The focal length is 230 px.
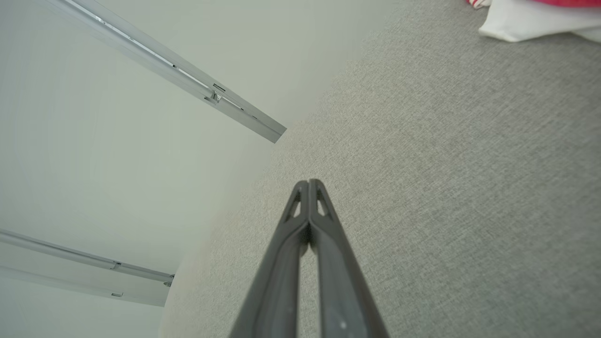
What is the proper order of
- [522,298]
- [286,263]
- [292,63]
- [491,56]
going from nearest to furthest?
1. [286,263]
2. [522,298]
3. [491,56]
4. [292,63]

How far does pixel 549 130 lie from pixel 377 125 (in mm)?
125

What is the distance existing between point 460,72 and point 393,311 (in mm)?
186

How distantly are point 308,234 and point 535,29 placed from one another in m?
0.200

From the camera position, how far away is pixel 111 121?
620 mm

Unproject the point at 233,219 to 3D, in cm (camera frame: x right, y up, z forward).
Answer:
(-12.4, -9.7, 43.1)

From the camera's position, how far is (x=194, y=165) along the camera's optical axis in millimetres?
777

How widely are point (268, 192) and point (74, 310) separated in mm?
892

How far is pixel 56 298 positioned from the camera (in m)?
0.707

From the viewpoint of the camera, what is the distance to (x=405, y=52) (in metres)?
0.253

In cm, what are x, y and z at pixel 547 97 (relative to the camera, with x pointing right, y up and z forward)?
(14.4, 4.1, 12.8)

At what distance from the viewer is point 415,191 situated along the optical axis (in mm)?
167

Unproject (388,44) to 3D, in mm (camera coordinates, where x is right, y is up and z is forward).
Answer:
(114, 159, 295)

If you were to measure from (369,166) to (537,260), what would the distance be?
12.7 centimetres

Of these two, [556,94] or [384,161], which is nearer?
[556,94]

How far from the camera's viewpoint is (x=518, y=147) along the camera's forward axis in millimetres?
130

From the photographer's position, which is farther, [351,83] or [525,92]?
[351,83]

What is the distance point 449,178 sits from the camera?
0.502ft

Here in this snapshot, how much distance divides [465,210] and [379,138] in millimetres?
101

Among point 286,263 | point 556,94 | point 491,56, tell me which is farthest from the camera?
point 491,56

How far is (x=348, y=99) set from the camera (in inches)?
11.88

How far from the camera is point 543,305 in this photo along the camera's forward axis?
0.097 m

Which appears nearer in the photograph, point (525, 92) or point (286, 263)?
point (286, 263)
